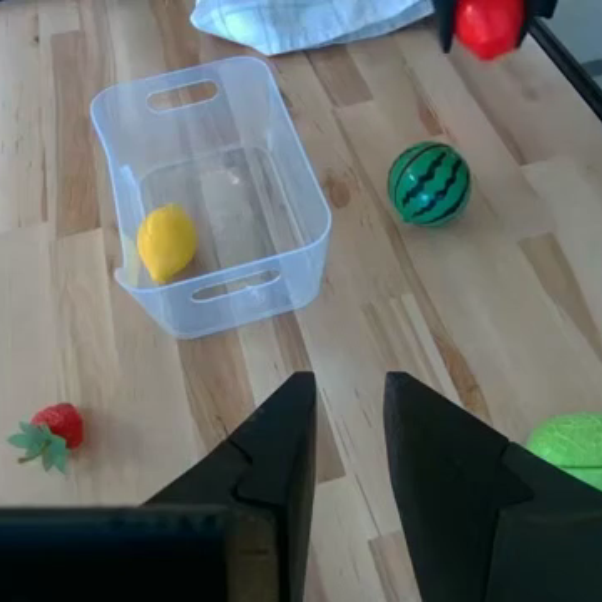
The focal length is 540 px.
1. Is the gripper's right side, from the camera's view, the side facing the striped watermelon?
yes
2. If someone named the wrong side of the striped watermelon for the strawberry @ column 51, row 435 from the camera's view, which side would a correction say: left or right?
left
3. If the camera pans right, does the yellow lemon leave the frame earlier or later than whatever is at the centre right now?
earlier
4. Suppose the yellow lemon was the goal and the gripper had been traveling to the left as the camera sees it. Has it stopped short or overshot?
stopped short
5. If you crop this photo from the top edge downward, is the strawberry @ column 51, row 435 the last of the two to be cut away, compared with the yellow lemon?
yes
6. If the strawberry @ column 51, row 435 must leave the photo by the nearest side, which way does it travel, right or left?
left
